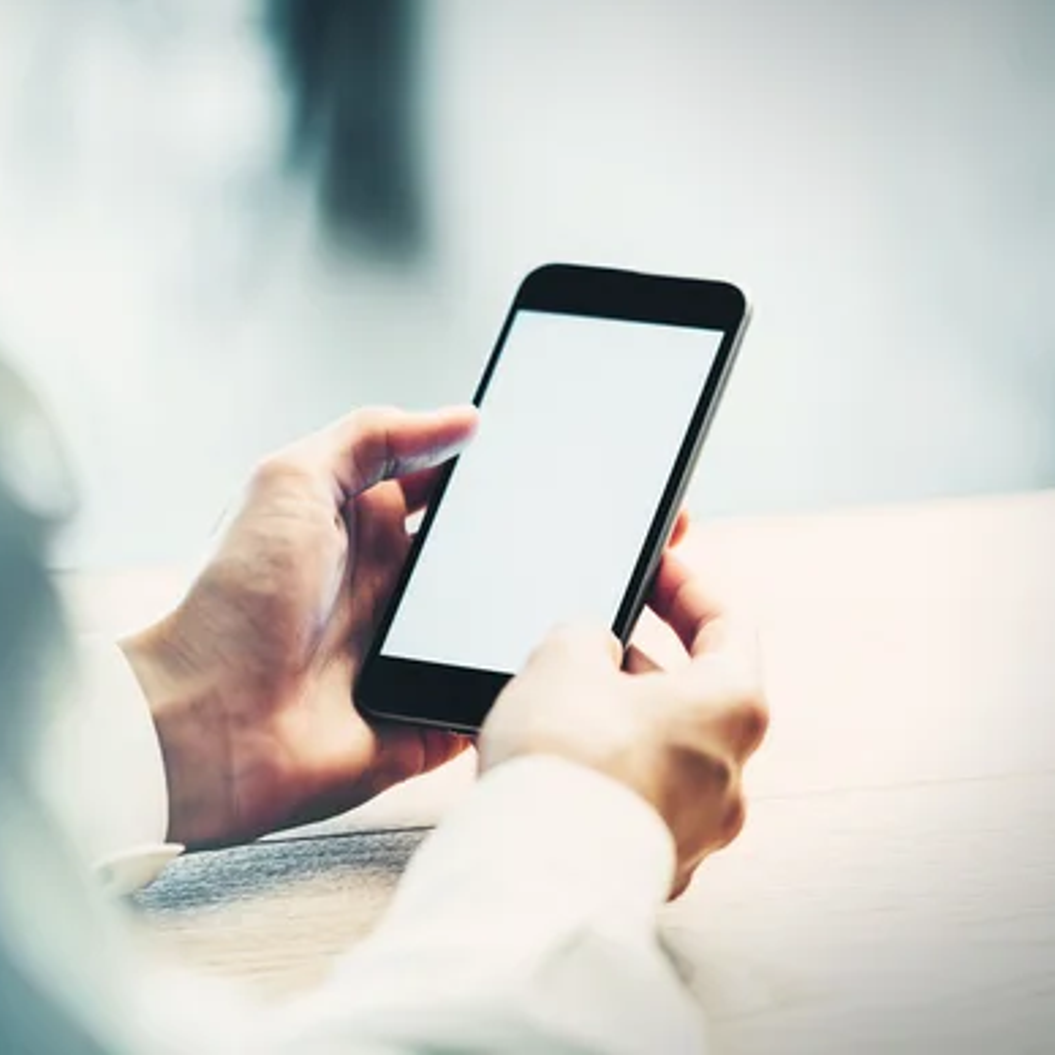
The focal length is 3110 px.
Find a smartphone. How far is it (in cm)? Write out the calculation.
Position in the image: (553, 485)
Edges: (411, 719), (678, 278)
Size in pixels = √((678 − 411)² + (719 − 278)²) = 516 px
Real size ≈ 14.0 cm
Depth = focal length × real size ÷ size in pixels = 3110 × 14.0 ÷ 516 = 84.4 cm
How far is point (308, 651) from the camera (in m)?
0.84
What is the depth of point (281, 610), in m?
0.84
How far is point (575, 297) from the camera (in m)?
0.87
